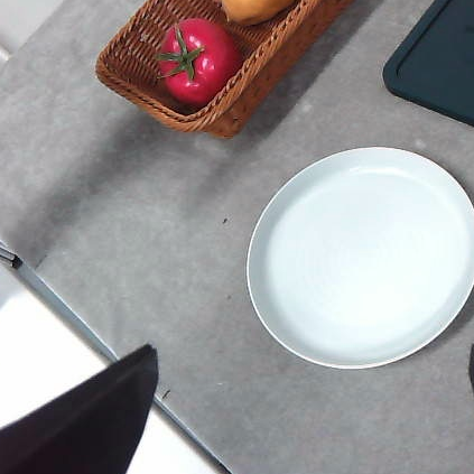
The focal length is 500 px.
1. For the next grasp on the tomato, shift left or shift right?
left
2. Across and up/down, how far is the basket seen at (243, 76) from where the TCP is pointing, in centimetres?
left: 6.2cm, then up: 4.3cm
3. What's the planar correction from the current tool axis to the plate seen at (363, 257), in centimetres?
right: 3.9cm, then down: 8.8cm
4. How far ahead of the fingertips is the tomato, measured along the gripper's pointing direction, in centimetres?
approx. 41.3cm
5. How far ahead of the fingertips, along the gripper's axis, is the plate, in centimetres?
approx. 26.5cm
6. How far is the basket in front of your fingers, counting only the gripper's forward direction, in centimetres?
approx. 36.7cm
